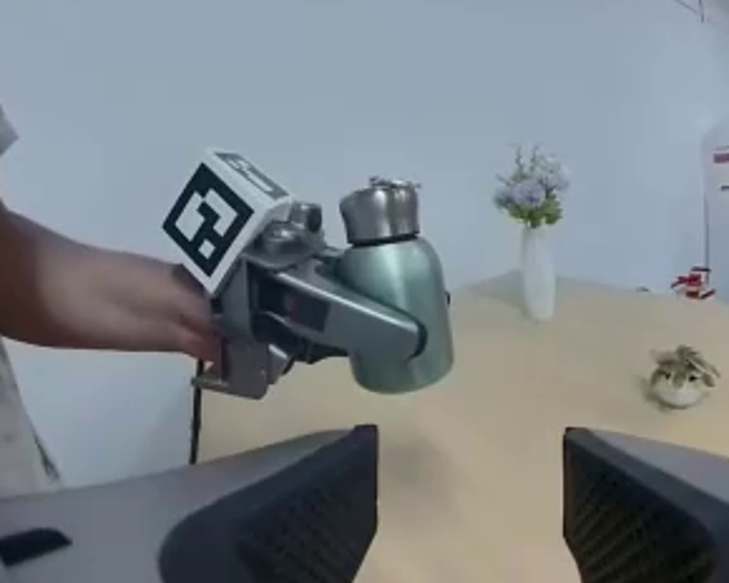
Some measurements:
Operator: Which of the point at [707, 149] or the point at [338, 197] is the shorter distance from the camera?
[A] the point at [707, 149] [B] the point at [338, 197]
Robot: B
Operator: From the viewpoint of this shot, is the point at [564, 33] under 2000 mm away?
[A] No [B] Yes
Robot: B
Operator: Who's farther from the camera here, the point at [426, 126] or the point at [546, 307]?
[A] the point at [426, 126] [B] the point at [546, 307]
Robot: A
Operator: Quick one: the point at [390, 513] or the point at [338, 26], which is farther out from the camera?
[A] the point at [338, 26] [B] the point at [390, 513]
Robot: A
